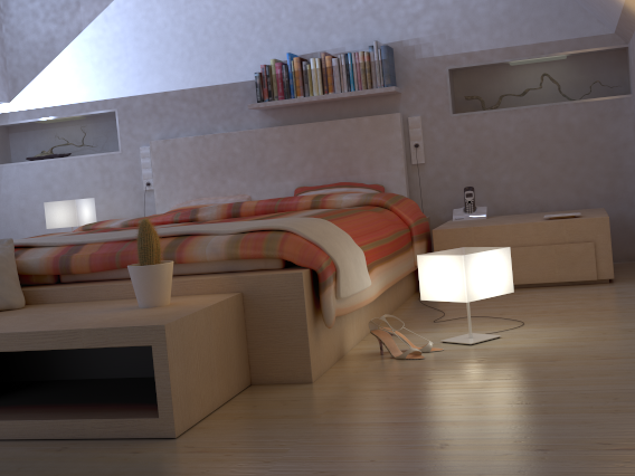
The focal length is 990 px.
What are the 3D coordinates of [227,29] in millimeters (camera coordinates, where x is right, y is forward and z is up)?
(-577, 6311, 1338)

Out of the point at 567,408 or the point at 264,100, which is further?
the point at 264,100

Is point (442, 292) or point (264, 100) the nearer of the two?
point (442, 292)

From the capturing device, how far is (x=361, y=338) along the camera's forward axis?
12.9ft

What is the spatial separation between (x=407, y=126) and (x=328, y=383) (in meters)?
3.18

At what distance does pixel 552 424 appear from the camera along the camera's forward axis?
2.47m

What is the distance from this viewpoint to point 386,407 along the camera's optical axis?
9.13 ft

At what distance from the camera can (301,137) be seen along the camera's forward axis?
20.2ft

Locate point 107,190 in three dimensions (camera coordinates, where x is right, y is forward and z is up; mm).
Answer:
(-1415, 6609, 321)

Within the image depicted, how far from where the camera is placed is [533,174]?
592 centimetres

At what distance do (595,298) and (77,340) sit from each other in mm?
2624

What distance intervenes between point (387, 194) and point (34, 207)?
2.82 m

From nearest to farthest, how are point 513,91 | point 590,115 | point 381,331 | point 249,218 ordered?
1. point 381,331
2. point 249,218
3. point 590,115
4. point 513,91

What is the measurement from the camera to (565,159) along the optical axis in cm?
587

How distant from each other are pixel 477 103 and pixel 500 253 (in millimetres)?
2769

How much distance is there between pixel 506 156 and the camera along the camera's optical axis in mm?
5951

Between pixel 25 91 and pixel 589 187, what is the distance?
12.3ft

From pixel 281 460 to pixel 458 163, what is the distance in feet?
12.9

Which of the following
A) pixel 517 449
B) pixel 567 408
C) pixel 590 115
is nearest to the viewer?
pixel 517 449

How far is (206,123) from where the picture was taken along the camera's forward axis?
6396 mm

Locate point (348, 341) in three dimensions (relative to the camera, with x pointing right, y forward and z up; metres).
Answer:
(0.11, 3.70, -0.38)

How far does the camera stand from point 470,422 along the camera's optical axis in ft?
8.35

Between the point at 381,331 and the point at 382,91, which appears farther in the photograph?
the point at 382,91
